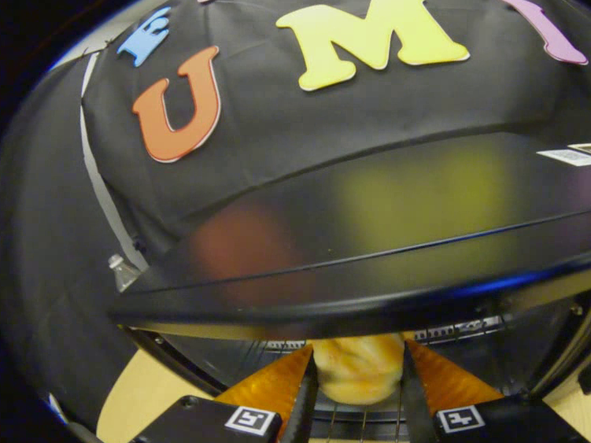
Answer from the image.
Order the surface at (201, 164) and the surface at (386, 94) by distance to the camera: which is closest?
The surface at (386, 94).
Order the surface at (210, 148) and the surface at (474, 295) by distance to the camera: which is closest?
The surface at (474, 295).
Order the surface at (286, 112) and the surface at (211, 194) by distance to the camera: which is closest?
The surface at (286, 112).
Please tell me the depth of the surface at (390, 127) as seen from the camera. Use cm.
Approx. 40.4 cm.
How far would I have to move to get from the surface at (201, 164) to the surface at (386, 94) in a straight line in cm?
Approx. 42.0 cm.
